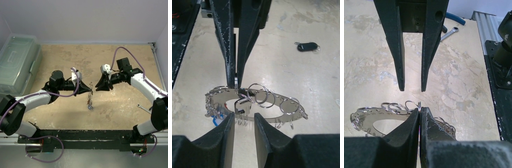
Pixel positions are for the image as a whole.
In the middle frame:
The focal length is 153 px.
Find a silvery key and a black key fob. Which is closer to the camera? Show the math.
Silvery key: at (243, 105), depth ≈ 17.1 cm
Black key fob: at (308, 46), depth ≈ 37.1 cm
Depths: 17.1 < 37.1
Answer: silvery key
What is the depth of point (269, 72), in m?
0.354
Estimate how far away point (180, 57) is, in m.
0.395
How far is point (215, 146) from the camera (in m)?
0.064
